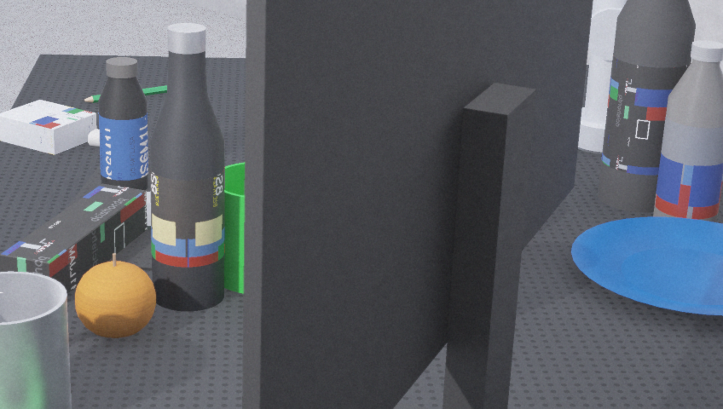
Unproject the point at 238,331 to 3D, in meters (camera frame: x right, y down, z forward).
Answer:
(-0.098, 0.102, 1.105)

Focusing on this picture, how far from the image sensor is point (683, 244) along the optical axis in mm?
1295

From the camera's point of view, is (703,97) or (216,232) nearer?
(216,232)

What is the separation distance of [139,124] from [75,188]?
0.099 metres

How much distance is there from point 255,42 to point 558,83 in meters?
0.474

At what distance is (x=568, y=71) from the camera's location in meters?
0.971

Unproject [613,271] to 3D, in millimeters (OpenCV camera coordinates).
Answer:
(223, 59, 1227)

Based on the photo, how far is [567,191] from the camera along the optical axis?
103.9 centimetres

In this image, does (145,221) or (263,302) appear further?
(145,221)

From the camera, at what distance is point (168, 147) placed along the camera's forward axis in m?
1.087

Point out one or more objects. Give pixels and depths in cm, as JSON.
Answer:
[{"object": "bottle", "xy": [123, 127], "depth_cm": 134.1}]

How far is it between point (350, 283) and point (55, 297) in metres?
0.381

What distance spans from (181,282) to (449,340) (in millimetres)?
381

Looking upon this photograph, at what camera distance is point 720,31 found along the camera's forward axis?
4.013 meters

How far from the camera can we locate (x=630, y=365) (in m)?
1.079

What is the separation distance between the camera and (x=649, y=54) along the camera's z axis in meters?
1.327

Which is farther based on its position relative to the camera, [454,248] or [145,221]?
[145,221]

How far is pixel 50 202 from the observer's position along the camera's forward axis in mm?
1346
